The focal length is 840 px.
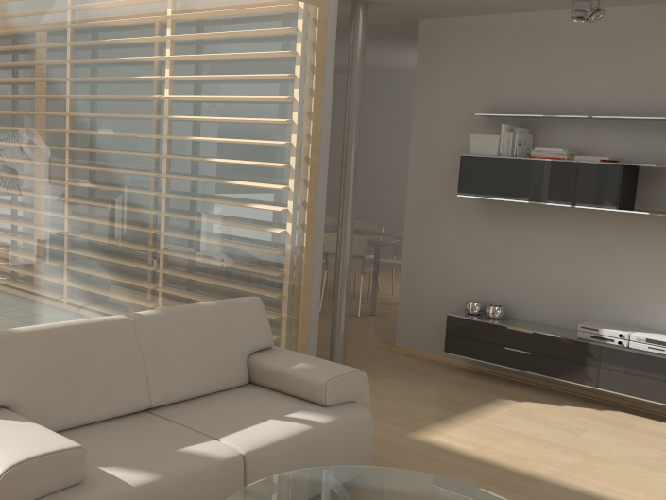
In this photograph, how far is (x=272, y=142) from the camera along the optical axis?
5.55 meters

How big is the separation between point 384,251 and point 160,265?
7.06 metres

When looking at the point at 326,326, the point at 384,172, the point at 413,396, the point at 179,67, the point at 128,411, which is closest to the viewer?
the point at 128,411

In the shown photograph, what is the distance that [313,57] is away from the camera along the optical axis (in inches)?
226

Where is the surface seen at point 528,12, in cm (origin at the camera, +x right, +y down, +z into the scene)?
(141, -171, 618)

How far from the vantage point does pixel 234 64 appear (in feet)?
17.0

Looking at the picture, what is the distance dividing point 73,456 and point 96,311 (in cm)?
181

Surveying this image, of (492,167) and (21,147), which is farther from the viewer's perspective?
(492,167)

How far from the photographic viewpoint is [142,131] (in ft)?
15.4

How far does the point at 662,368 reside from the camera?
541cm

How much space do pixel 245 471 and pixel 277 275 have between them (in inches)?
96.5

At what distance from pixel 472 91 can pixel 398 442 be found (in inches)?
116

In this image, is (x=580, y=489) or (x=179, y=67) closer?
(x=580, y=489)

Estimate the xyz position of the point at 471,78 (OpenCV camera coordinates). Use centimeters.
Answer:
(106, -131, 650)

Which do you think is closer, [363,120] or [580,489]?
[580,489]

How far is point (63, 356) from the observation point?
11.4 feet

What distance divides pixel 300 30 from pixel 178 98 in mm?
1170

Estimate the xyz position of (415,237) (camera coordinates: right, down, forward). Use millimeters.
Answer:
(671, -99, 6901)

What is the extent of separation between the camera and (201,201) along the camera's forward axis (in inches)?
202

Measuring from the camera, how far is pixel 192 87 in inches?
195

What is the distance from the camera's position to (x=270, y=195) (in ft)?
18.4

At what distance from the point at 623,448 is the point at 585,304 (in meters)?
1.30

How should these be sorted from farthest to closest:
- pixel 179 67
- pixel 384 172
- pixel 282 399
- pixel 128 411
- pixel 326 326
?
pixel 384 172 → pixel 326 326 → pixel 179 67 → pixel 282 399 → pixel 128 411
